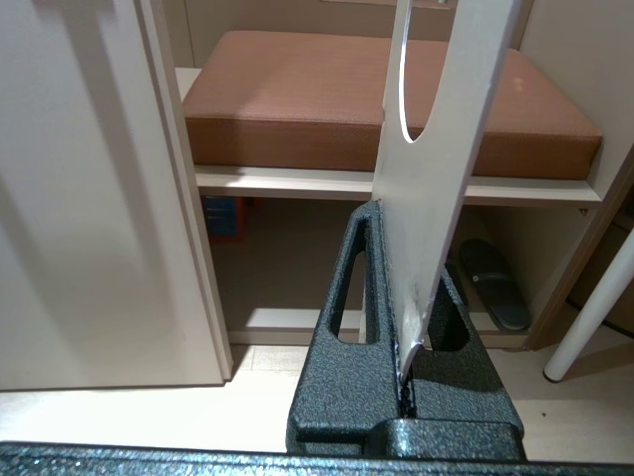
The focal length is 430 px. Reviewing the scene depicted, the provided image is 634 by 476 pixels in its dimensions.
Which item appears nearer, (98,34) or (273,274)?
(98,34)

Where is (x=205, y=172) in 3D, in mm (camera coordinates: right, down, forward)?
(-181, -106, 709)

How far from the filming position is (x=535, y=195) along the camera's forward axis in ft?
2.27

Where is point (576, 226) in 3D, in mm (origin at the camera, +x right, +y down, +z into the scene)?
(471, -21, 748)

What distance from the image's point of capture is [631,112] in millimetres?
618

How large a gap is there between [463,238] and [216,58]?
28.71 inches

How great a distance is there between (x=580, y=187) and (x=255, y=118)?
558mm

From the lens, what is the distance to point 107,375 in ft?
2.79

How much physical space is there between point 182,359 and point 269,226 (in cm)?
44.4

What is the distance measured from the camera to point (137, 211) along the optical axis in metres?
0.60

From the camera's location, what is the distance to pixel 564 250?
30.78 inches

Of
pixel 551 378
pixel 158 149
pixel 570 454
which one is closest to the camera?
pixel 158 149

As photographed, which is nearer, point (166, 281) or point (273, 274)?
point (166, 281)

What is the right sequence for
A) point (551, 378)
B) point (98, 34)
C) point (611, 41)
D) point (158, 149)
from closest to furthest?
point (98, 34) < point (158, 149) < point (611, 41) < point (551, 378)

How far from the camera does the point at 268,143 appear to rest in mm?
699

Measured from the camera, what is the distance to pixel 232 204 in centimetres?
104.0

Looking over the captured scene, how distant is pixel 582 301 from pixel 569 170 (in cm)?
42.8

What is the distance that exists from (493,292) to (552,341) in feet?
0.60

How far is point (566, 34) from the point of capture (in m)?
0.80

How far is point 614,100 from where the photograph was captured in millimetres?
655

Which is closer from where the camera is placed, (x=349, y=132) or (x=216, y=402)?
(x=349, y=132)

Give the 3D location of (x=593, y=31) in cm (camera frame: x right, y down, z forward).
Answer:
(48.3, -36.1, 71.6)

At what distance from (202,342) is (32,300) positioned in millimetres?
276
